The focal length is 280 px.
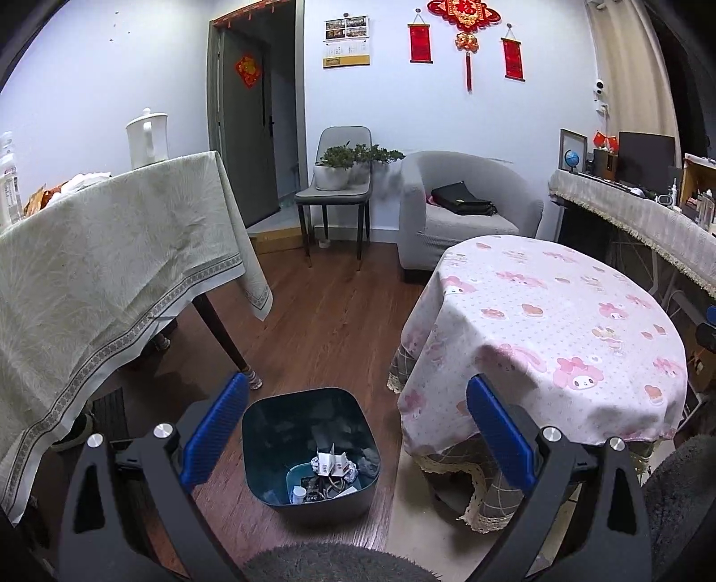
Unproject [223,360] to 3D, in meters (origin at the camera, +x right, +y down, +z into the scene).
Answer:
(-0.511, 0.245, 0.953)

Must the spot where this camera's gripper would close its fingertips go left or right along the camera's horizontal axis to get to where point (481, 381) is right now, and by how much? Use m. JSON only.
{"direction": "right", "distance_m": 0.053}

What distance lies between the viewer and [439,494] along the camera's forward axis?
0.443 meters

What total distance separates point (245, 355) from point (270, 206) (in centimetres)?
221.3

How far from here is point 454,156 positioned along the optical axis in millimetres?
1463

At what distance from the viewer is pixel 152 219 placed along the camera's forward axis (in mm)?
359

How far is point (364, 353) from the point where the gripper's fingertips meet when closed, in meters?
0.877

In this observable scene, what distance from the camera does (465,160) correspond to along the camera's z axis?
4.760ft

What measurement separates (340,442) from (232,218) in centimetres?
58.2

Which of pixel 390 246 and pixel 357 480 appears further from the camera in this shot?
pixel 390 246

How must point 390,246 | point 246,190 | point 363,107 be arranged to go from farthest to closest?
1. point 246,190
2. point 390,246
3. point 363,107

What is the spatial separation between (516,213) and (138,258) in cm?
145.7

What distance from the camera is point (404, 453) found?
64.4cm

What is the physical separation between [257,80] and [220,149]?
2.967ft

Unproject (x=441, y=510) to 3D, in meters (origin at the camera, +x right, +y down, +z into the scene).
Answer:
(0.206, 0.512, 0.488)

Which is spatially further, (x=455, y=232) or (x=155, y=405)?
(x=455, y=232)

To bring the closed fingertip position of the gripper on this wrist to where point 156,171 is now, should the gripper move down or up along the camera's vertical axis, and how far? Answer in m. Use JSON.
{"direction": "up", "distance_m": 0.249}

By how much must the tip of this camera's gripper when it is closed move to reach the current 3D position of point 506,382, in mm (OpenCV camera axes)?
(155, 53, 113)

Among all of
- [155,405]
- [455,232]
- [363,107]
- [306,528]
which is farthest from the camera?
[363,107]

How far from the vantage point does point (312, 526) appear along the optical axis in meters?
0.468

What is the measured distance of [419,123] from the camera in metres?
1.468

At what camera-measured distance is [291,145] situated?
9.520 feet

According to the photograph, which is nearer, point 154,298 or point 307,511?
point 307,511

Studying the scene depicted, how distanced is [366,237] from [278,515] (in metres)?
1.695

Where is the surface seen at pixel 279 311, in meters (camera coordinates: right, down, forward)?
(-0.354, 0.067, 1.236)

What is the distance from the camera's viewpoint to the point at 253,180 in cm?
239.4

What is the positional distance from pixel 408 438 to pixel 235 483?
509 millimetres
